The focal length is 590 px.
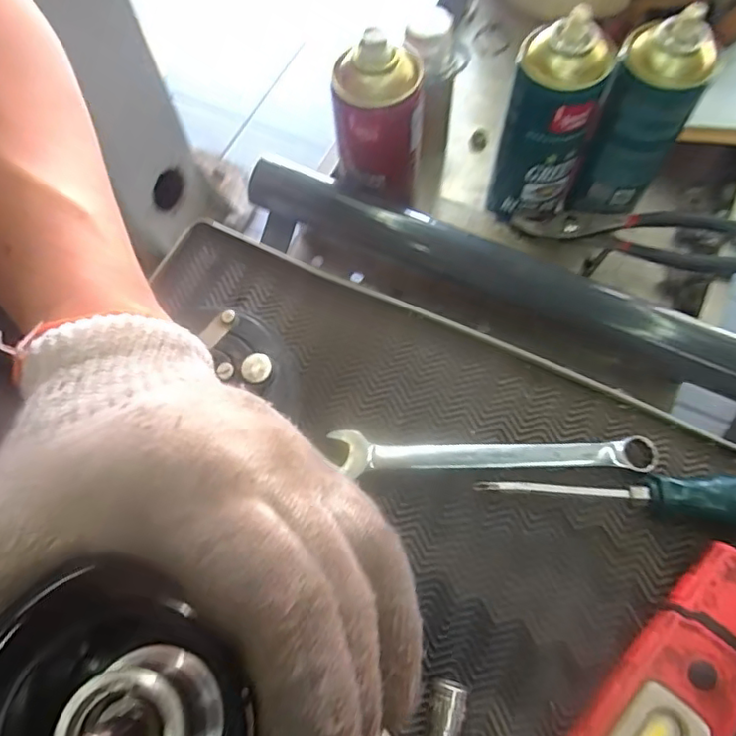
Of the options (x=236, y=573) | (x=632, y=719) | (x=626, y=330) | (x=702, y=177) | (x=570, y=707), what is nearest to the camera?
(x=236, y=573)

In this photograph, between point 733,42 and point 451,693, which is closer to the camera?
point 451,693

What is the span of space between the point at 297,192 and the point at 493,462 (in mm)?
261

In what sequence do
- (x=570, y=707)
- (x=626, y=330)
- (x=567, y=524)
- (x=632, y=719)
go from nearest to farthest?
1. (x=632, y=719)
2. (x=570, y=707)
3. (x=567, y=524)
4. (x=626, y=330)

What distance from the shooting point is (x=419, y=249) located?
454mm

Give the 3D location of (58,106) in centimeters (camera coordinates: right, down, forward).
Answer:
(-14.0, -11.7, 26.8)

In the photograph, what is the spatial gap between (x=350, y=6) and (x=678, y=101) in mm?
979

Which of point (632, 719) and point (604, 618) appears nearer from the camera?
point (632, 719)

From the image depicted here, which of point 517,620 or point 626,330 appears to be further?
point 626,330

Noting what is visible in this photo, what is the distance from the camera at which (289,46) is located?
1385 mm

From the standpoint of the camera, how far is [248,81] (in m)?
1.52

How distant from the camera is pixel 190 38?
60.49 inches

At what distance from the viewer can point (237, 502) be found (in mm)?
159

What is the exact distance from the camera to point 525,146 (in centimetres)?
45.3

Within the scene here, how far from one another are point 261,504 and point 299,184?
1.168 feet

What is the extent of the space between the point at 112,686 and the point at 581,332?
383 mm

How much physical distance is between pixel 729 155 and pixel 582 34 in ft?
0.80

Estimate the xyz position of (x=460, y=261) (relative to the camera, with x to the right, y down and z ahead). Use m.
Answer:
(0.070, -0.080, 0.446)

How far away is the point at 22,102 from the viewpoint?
0.843 feet

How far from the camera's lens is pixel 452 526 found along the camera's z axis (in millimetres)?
350

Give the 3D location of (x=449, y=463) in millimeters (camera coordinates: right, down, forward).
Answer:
(50, 59, 361)

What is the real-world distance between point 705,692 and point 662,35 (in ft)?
1.30

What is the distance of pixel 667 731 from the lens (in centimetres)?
28.1
